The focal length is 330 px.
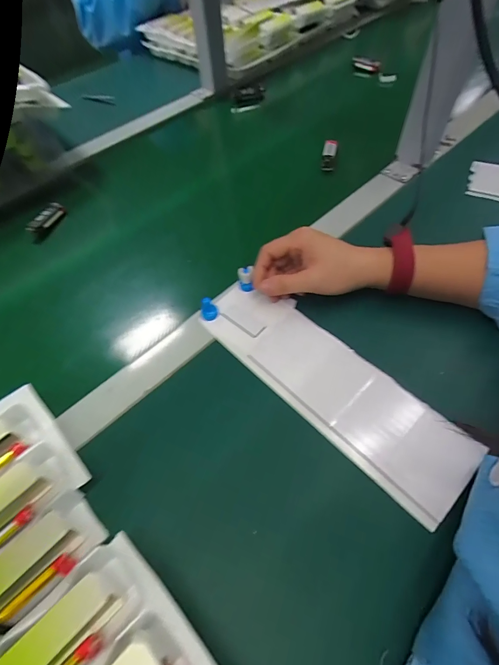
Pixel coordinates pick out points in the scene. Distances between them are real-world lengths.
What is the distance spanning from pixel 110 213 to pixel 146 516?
1.851ft

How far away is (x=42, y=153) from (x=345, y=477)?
635 mm

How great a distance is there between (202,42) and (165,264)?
0.427 meters

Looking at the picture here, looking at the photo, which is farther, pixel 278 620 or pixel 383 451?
pixel 383 451

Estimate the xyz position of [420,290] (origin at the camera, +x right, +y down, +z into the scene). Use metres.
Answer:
(0.169, -0.041, 0.326)

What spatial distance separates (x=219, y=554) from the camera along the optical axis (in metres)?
0.239

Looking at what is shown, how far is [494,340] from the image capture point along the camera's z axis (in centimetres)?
30.8

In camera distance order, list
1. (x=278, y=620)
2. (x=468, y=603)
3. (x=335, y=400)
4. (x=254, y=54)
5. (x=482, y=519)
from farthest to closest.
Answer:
(x=254, y=54) → (x=335, y=400) → (x=278, y=620) → (x=482, y=519) → (x=468, y=603)

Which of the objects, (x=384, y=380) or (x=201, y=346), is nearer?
(x=384, y=380)

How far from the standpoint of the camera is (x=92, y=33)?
84.1cm

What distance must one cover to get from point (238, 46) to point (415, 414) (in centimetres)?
85.2

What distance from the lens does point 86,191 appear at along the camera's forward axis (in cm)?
59.3

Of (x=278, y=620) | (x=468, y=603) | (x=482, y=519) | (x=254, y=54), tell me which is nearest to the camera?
(x=468, y=603)

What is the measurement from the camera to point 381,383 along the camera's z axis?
0.955ft

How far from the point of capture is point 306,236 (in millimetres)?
319

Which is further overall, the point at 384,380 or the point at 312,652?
the point at 384,380

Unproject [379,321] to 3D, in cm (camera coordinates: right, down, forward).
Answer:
(13.0, -1.1, 33.0)

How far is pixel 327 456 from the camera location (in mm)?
274

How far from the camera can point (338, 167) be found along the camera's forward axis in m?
0.502

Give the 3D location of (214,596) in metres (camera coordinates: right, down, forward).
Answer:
(-0.023, 0.177, 0.221)

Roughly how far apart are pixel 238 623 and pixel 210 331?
229 mm

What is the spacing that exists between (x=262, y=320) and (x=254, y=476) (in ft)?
0.489

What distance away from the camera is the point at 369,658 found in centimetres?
19.5
